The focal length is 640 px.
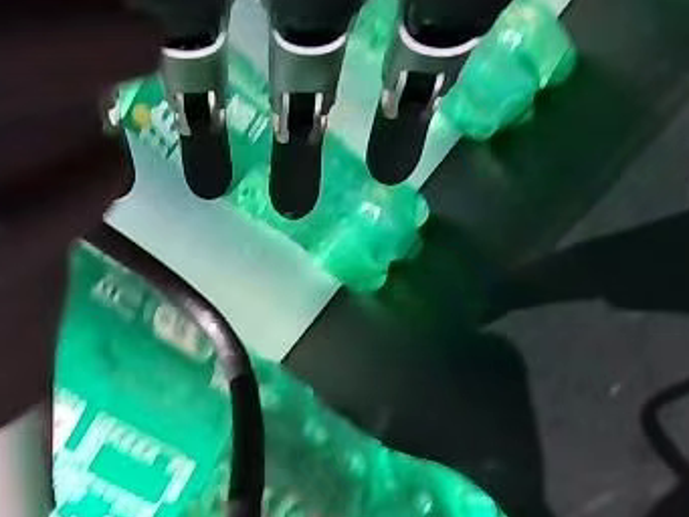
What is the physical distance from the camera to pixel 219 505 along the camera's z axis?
0.377 ft

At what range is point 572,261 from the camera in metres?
0.23

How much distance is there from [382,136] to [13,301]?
0.12m

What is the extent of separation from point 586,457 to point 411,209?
0.601 feet

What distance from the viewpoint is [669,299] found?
0.19 m

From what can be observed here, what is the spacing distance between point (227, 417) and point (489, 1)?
0.08 metres

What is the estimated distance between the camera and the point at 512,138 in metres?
0.34

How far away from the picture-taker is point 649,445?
0.546 feet

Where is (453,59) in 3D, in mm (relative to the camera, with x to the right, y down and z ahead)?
(21, -40, 144)

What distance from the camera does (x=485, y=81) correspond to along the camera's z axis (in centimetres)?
32.6

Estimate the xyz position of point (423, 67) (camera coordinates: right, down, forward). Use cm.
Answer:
(1.5, -3.9, 14.5)

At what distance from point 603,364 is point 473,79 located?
6.90 inches

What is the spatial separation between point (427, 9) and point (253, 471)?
0.276 ft

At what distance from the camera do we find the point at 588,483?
6.71 inches

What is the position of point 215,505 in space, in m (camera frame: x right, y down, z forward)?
(-0.024, 0.047, 0.115)

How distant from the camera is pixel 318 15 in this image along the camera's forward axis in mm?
128

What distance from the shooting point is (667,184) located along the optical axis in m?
0.22
